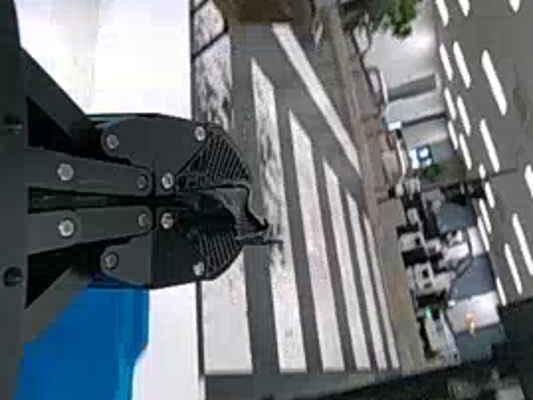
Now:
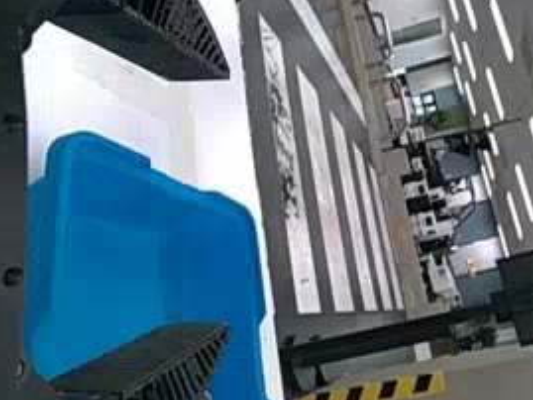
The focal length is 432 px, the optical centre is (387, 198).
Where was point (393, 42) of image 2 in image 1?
[388, 97]
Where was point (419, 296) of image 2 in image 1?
[416, 353]
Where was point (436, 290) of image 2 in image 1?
[434, 347]
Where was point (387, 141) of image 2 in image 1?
[382, 192]
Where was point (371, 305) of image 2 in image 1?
[363, 363]
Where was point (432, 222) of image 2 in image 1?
[429, 275]
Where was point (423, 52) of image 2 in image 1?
[418, 108]
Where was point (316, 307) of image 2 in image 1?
[300, 365]
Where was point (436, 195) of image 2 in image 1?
[433, 247]
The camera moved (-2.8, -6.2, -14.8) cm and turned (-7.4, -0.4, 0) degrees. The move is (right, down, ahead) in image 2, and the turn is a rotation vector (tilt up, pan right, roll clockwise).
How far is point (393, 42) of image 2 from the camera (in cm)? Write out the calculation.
Match in image 1: (388, 97)
Lens distortion: small
With the camera's turn undone = (388, 97) rotated by (7.4, 0.4, 0) degrees = (391, 36)
Shift in y = 36 - 42 = -6 px, too small to triangulate
Depth ~ 793.9 cm
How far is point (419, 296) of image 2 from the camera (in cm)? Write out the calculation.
Match in image 1: (416, 353)
Lens distortion: small
With the camera's turn undone = (416, 353) rotated by (7.4, 0.4, 0) degrees = (418, 293)
Shift in y = 293 - 296 = -3 px, too small to triangulate
Depth ~ 724.5 cm
